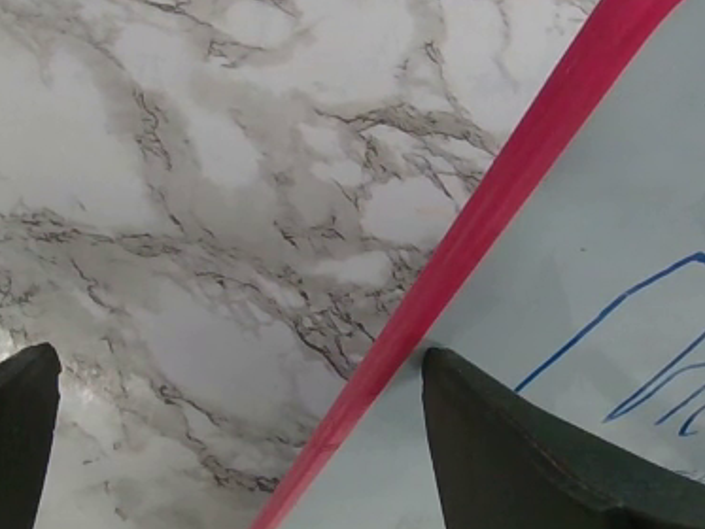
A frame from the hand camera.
[request] Estimate the distance between the camera and pixel [12, 431]. In centimeters, please. Tell me briefly.
[reply] The z-distance from the camera to pixel [12, 431] is 11.6 centimeters.
[request] how far pixel [535, 214] from pixel [617, 346]
In centimeters, please. Tell me briefly.
[reply] As the crow flies, pixel [535, 214] to pixel [617, 346] is 6.2 centimeters.
[request] I want to know how far pixel [307, 288] is from the camera. In centimeters, please. Tell me briefly.
[reply] Pixel [307, 288] is at a depth of 35.6 centimeters.
